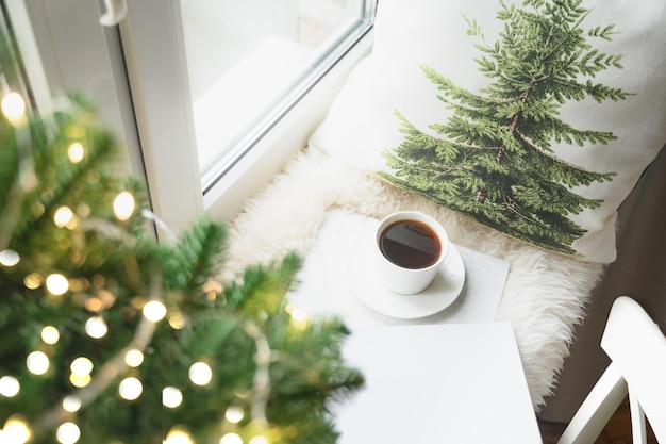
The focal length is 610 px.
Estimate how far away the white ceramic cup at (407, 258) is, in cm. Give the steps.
Edges: (412, 211), (412, 294)
True size ~ 9.7 cm
Size in pixels = 294 - 211 = 83 px
Depth = focal length * true size / size in pixels = 610 * 9.7 / 83 = 71.3 cm
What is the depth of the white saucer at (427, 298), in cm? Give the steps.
Edges: (348, 273), (465, 273)
True size ~ 14.1 cm
Size in pixels = 465 - 348 = 117 px
Depth = focal length * true size / size in pixels = 610 * 14.1 / 117 = 73.5 cm
